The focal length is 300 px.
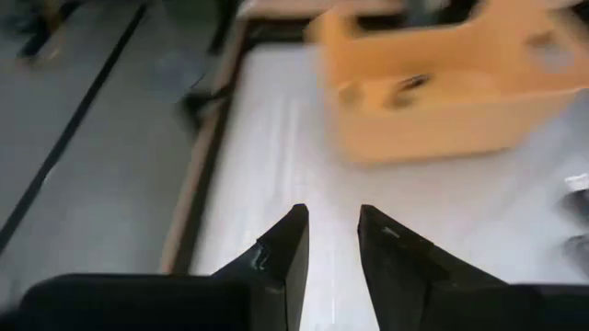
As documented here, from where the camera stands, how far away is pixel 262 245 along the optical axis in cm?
7.3

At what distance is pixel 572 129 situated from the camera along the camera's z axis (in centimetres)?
38.8

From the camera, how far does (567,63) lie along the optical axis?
307mm

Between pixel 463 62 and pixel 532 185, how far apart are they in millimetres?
203

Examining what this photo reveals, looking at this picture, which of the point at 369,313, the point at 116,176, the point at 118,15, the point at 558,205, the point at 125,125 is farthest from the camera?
the point at 118,15

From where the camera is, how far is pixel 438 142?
332mm

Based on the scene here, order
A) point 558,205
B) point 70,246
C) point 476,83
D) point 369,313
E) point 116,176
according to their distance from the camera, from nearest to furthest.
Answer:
1. point 369,313
2. point 558,205
3. point 476,83
4. point 70,246
5. point 116,176

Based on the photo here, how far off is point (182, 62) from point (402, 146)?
6.271 ft

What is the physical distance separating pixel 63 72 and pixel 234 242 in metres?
2.310

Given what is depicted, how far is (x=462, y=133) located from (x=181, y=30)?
2.273 meters

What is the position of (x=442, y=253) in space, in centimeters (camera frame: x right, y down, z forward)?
(3.3, 1.9, 6.8)

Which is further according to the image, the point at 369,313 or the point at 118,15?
the point at 118,15

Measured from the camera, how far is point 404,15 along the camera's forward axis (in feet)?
1.788

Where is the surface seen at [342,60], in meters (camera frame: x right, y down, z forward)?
(0.066, -0.157, 0.429)

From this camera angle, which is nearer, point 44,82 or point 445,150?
point 445,150

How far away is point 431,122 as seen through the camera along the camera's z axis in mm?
298

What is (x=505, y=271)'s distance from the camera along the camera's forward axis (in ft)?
0.990

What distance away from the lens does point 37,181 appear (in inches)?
57.95

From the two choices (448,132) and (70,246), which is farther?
(70,246)

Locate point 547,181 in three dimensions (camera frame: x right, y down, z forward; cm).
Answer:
(29.8, 1.5, 35.1)

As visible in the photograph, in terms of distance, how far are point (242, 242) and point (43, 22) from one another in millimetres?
2915

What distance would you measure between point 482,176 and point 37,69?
266.9cm

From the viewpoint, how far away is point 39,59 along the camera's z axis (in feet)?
6.792
